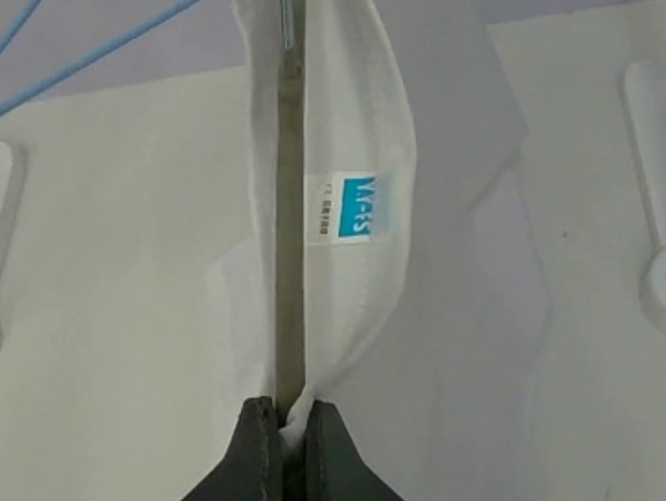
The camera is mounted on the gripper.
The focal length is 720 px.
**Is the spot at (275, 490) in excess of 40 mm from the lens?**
yes

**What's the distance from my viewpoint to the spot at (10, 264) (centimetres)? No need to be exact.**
58 cm

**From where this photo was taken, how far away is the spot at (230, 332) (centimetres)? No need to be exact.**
52 cm

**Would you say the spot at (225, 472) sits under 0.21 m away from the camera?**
yes

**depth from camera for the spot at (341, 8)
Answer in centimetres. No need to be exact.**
21 cm

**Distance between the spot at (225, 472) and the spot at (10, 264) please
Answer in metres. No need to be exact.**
0.54 m

